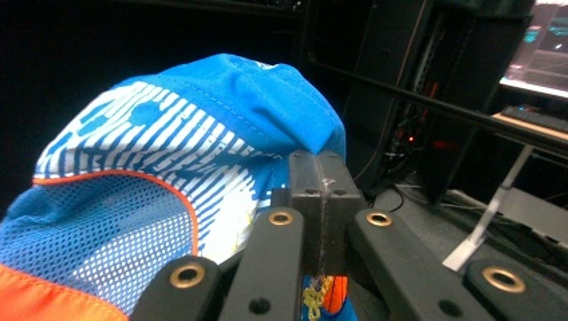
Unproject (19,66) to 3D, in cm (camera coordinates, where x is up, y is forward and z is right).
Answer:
(26.3, 80.9, -73.7)

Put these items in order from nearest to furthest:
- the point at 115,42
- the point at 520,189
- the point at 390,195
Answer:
the point at 115,42
the point at 520,189
the point at 390,195

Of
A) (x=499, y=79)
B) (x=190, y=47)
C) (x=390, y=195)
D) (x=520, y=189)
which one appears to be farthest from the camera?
(x=390, y=195)

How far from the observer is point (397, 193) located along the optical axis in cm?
193.4

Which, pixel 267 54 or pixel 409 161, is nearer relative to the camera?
pixel 267 54

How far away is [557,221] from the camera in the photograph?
1.319 meters

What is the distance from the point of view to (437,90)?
1855mm

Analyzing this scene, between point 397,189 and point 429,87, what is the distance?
699mm

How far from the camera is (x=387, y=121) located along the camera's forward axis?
1.431m

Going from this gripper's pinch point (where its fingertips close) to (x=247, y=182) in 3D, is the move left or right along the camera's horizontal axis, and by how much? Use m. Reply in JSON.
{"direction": "left", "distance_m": 0.025}

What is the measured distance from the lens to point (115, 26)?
897 mm

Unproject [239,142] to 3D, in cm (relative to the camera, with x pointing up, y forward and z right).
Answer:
(0.7, 12.0, -1.8)

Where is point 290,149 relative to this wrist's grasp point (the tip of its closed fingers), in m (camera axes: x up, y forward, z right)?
(0.012, 0.018, -0.006)

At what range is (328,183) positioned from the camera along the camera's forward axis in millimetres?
89

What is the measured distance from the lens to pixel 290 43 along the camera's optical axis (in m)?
1.334

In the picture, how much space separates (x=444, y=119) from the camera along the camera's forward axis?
1726 mm

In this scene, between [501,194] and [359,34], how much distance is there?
1.037m

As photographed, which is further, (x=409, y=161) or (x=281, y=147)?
(x=409, y=161)

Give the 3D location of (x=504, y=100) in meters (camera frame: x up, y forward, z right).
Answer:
(0.272, 1.323, 1.012)

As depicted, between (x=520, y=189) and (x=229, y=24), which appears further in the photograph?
(x=520, y=189)

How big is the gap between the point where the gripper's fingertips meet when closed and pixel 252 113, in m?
0.037

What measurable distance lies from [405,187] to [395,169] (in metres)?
0.188

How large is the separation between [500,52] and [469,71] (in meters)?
0.258

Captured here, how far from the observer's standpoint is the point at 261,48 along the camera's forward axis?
125.6cm

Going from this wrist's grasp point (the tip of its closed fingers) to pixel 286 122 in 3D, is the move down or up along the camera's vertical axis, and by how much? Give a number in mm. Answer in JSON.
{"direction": "up", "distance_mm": 23}

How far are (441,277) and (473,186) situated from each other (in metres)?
2.047

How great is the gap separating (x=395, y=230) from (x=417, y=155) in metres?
2.074
